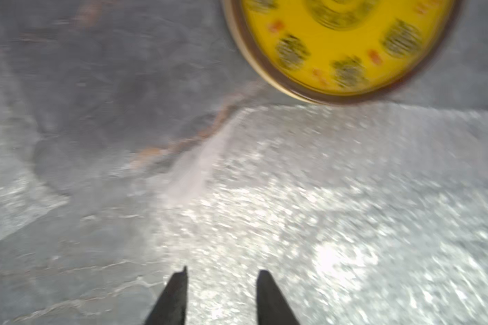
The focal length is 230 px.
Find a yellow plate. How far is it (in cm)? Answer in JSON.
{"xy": [337, 19], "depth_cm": 15.7}
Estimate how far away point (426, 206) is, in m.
0.203
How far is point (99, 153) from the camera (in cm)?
17.8
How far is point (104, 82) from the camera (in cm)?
17.1
